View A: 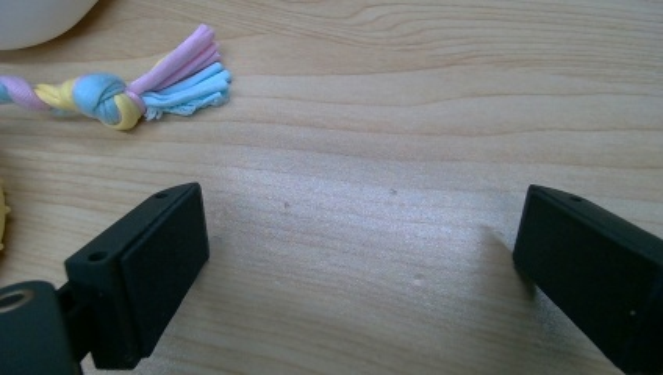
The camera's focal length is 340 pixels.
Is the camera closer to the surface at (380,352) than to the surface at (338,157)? Yes.
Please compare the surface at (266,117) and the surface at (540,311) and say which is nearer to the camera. surface at (540,311)
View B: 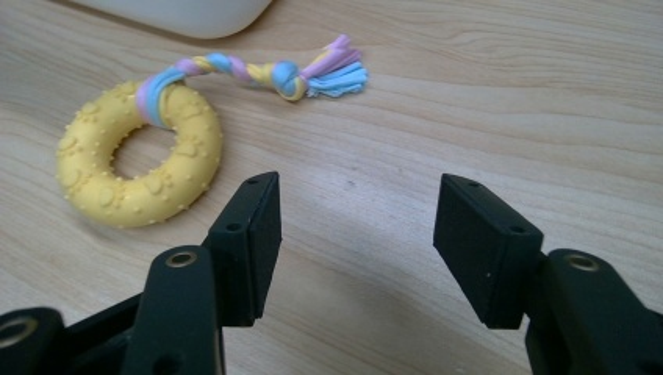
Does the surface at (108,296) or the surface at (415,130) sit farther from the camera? surface at (415,130)
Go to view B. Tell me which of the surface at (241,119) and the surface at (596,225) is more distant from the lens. surface at (241,119)
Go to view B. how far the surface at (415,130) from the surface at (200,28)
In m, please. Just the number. 0.123
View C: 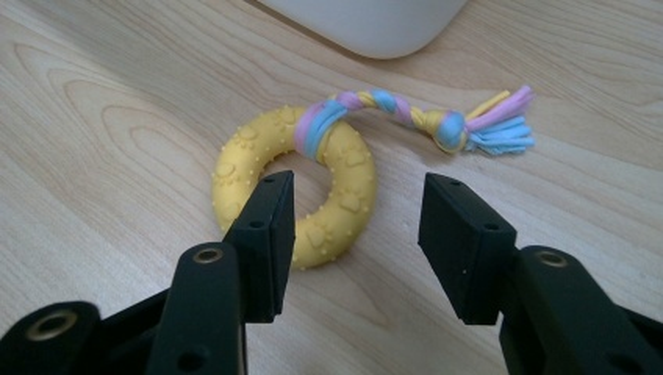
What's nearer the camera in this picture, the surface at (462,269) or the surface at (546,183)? surface at (462,269)
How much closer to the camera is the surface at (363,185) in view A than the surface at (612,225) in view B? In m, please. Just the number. 0.027
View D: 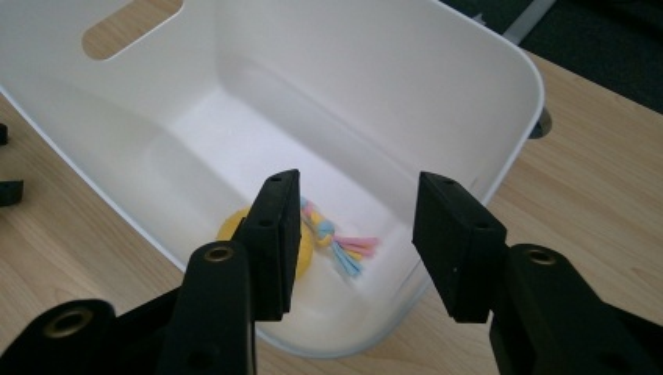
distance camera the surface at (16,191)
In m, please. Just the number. 0.273
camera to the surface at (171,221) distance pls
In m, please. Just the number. 0.273
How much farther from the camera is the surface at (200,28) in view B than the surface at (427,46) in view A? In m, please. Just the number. 0.043
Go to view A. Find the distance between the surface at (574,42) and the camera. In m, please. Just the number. 0.135
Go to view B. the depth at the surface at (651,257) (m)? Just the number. 0.128
